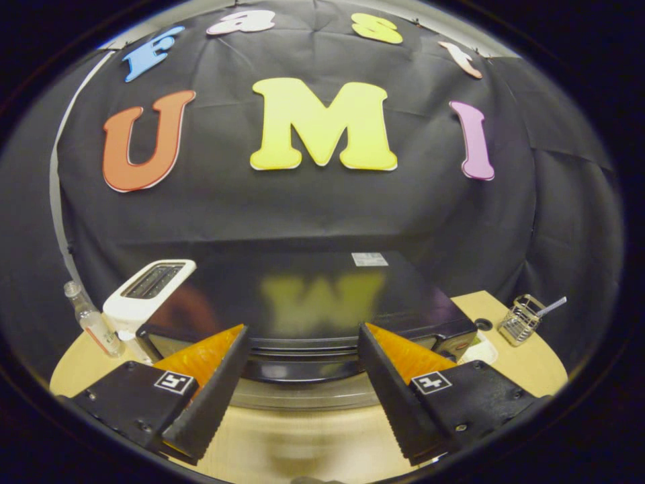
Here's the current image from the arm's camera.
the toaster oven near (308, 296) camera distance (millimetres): 229
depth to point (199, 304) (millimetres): 197
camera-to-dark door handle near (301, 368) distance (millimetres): 141
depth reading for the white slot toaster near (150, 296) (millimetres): 249
